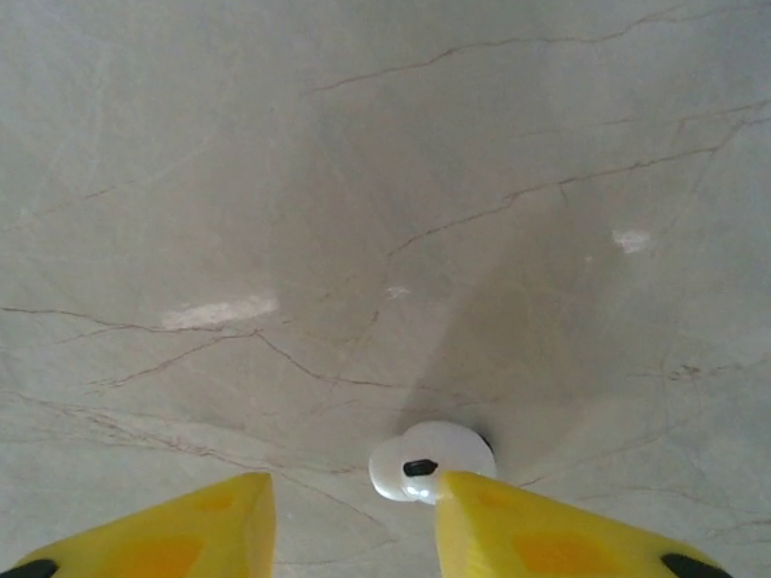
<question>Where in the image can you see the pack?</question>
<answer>I can't find the pack in this picture.</answer>
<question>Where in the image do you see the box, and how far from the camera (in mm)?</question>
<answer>I can't spot any box.</answer>
<question>How close are the fingertips to the loose white earbud, distance-wise? Roughly is fine.</question>
<answer>19 mm.</answer>
